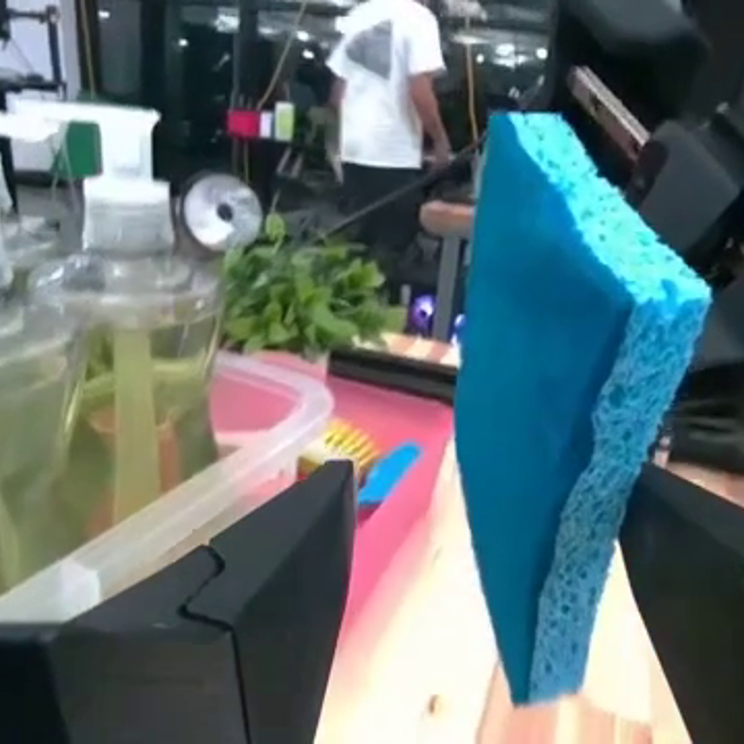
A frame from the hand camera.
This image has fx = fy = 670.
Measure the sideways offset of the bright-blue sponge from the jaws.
right by 1.1 centimetres
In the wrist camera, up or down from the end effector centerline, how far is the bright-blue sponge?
up by 3.5 centimetres
